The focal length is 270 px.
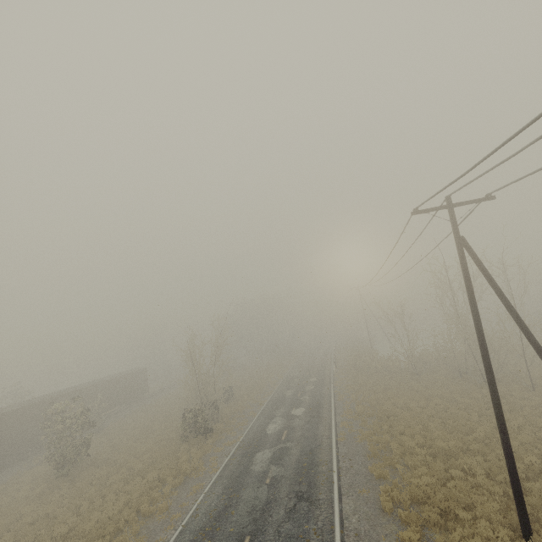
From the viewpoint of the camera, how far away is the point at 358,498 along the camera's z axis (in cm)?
1258

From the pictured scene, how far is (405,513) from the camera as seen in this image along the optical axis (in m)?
10.7

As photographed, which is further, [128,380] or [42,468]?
[128,380]

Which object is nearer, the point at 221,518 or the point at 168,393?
the point at 221,518

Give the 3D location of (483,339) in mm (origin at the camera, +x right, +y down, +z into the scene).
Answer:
(7908, 2541, 10102)

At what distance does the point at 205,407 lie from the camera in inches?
957

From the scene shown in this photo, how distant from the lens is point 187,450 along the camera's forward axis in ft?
70.0

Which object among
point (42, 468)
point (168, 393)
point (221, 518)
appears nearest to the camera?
point (221, 518)

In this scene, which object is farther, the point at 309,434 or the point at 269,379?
the point at 269,379

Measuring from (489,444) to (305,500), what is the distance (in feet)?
34.8

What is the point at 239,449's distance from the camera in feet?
64.2

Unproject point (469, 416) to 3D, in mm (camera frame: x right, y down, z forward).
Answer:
(13339, 9756, 18203)

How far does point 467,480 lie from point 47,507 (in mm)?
23648

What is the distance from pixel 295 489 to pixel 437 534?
6.29 m

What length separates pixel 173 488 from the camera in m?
16.4

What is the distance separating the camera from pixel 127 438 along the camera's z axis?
2652cm

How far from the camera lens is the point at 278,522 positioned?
457 inches

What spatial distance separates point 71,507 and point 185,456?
6.56m

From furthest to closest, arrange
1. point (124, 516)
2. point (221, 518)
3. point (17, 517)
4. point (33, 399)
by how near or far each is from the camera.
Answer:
point (33, 399) → point (17, 517) → point (124, 516) → point (221, 518)

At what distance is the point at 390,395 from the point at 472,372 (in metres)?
8.69

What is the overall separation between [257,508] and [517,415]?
17007mm

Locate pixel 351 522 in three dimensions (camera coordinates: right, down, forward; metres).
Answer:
(3.34, 10.41, 11.20)

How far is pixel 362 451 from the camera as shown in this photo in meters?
16.5
